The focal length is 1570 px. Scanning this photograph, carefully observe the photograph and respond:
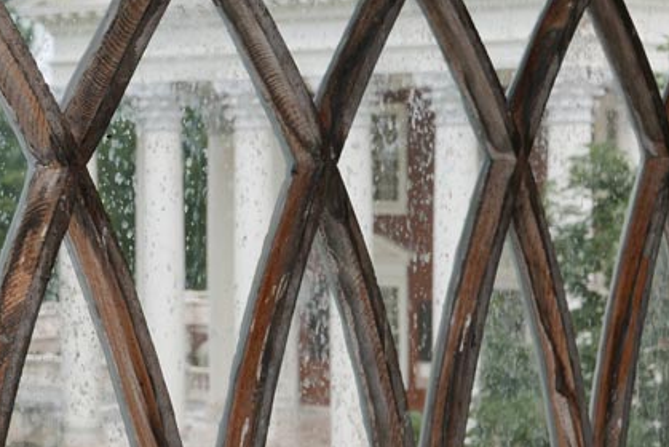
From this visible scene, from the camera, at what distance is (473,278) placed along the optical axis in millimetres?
2013

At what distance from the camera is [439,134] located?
2.02 meters

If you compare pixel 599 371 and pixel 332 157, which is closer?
pixel 332 157

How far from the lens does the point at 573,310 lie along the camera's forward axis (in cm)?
228

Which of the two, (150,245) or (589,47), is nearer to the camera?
(150,245)

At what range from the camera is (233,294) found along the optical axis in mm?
1755

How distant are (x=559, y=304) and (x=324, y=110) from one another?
0.51 meters

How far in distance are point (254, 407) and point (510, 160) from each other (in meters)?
0.54

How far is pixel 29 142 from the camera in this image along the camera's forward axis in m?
1.52

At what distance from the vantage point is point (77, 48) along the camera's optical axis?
1.58 m

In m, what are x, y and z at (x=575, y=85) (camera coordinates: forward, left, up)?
(2.25, -0.34, 0.19)

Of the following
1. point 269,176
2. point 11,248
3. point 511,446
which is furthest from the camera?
point 511,446

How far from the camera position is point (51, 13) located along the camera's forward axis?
5.12 ft

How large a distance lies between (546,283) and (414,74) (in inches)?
13.9

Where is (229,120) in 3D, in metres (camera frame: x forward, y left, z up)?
(1.76, 0.12, 0.11)

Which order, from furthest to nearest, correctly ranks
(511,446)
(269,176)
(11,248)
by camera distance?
1. (511,446)
2. (269,176)
3. (11,248)

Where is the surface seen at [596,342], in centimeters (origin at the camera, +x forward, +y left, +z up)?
(229, -38, -17)

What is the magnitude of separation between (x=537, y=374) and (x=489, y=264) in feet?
0.71

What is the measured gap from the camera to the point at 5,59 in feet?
4.87

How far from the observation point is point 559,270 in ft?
7.05

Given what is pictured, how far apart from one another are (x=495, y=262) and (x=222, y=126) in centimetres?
47

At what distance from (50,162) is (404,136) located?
1.90 feet

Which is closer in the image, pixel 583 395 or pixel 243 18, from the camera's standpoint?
pixel 243 18
